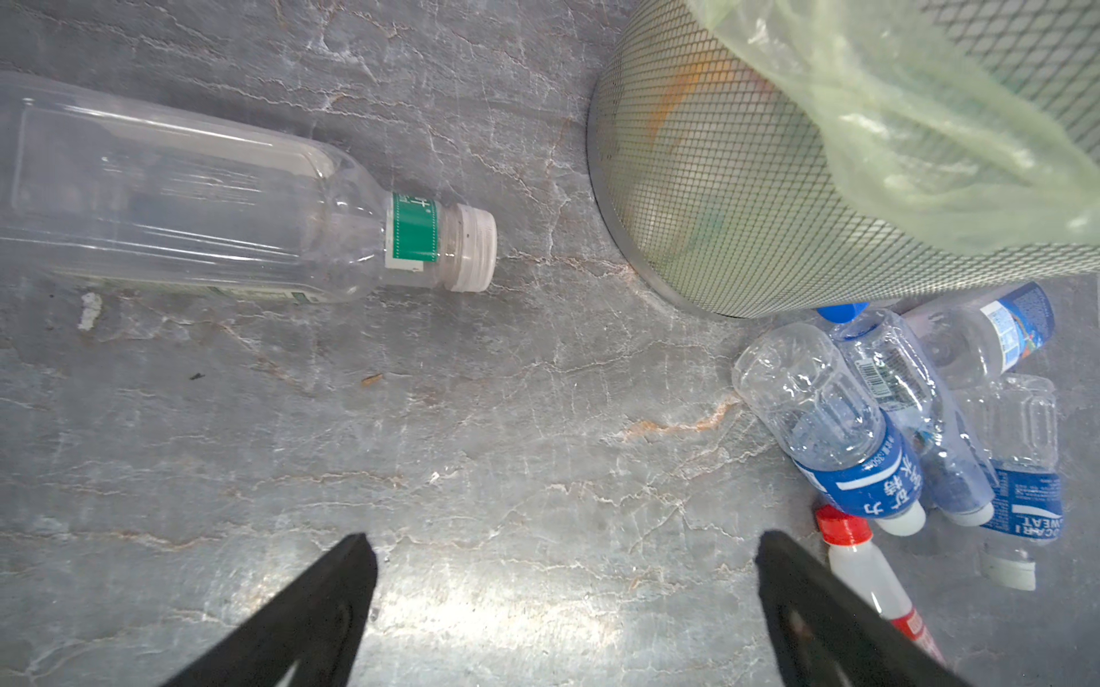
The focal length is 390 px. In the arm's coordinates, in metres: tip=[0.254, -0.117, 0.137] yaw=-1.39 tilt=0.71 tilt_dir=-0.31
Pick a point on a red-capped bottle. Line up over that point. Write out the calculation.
Red-capped bottle: at (857, 565)
Spot straight below the gripper: (466, 472)
Error right in the picture ≈ 0.265 m
Error up in the picture ≈ -0.074 m
Picture right, in the arm's axes = (cos(yaw), sin(yaw)) = (cos(-1.39), sin(-1.39)) = (0.180, -0.984)
Picture up, in the arm's axes = (-sin(yaw), cos(yaw)) = (0.984, 0.180)
Move = error right * picture right + error up * picture up = 0.265 * (0.180, -0.984) + (-0.074) * (0.984, 0.180) = (-0.025, -0.274) m
Target = tip + move = (0.254, -0.117) + (-0.025, -0.274) = (0.229, -0.391) m
Length of the move = sqrt((-0.025)^2 + (-0.274)^2) = 0.275 m
Lined up to begin with (within 0.02 m)? 0.275 >= 0.02, so no
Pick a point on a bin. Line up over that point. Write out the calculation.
Bin: at (743, 196)
Spot straight below the gripper: (466, 472)
Error right in the picture ≈ 0.100 m
Error up in the picture ≈ 0.118 m
Picture right, in the arm's axes = (cos(yaw), sin(yaw)) = (cos(-1.39), sin(-1.39)) = (0.180, -0.984)
Picture up, in the arm's axes = (-sin(yaw), cos(yaw)) = (0.984, 0.180)
Move = error right * picture right + error up * picture up = 0.100 * (0.180, -0.984) + 0.118 * (0.984, 0.180) = (0.134, -0.077) m
Target = tip + move = (0.254, -0.117) + (0.134, -0.077) = (0.388, -0.194) m
Length of the move = sqrt(0.134^2 + (-0.077)^2) = 0.155 m
Lined up to begin with (within 0.02 m)? 0.155 >= 0.02, so no
